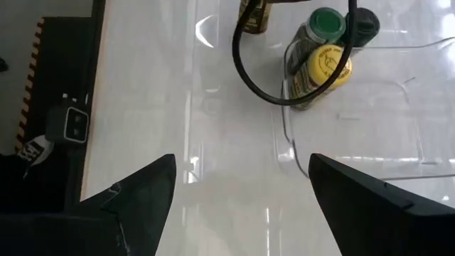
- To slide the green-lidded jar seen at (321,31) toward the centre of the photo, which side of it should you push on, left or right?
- Right.
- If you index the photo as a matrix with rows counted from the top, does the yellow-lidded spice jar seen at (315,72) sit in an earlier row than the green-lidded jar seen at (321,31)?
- No.
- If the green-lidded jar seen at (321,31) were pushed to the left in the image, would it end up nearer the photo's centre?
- Yes.
